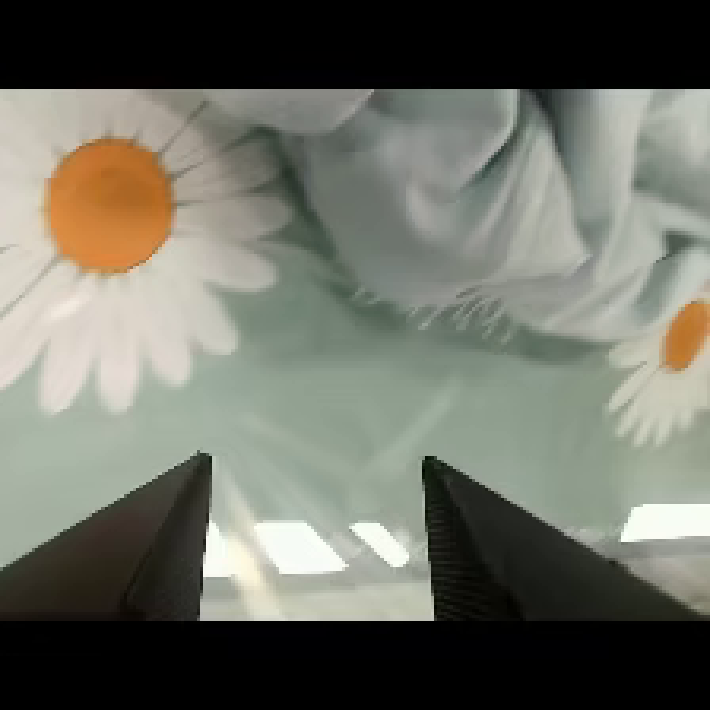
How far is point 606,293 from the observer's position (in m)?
0.35

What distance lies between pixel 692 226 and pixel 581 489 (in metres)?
0.14

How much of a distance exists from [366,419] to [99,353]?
0.11 metres

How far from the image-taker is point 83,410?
236 mm

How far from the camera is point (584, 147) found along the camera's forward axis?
315 millimetres

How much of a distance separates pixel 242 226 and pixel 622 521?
0.973 feet

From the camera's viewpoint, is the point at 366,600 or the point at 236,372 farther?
the point at 366,600

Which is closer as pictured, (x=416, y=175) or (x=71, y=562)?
(x=71, y=562)

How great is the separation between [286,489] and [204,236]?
0.340ft

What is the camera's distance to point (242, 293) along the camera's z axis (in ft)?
0.83

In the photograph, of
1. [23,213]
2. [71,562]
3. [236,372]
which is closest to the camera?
[71,562]

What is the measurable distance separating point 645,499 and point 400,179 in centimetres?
26.5

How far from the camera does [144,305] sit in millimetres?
236

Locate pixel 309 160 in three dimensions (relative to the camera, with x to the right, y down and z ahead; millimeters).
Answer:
(-7, -68, 250)

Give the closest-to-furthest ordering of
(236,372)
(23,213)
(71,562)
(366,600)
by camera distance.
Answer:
(71,562) < (23,213) < (236,372) < (366,600)

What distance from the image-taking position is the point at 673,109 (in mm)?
335

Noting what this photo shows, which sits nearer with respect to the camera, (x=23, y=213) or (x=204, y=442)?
(x=23, y=213)

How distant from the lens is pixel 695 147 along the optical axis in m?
0.35

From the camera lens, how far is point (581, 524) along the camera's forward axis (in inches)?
15.97

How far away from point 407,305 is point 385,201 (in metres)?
0.04

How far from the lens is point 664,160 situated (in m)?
0.34

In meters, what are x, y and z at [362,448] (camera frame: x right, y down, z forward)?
(0.013, 0.032, 0.303)

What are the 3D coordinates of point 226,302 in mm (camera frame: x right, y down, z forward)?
(-34, -21, 250)
